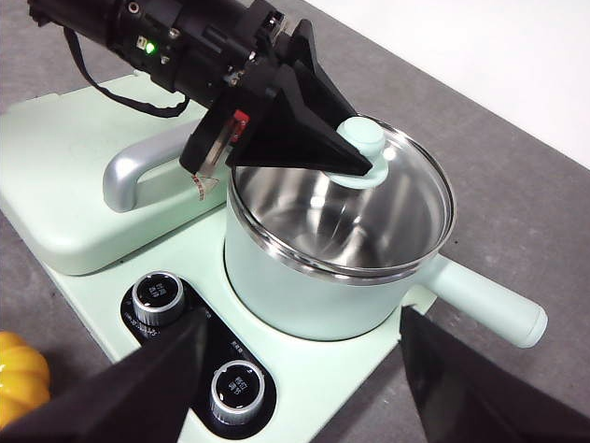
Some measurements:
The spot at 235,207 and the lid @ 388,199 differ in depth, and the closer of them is the spot at 235,207.
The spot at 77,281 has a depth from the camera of 30.6cm.
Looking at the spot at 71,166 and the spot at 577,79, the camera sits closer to the spot at 71,166.
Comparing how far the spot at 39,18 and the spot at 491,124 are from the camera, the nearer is the spot at 39,18.
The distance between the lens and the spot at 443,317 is 40.9cm.
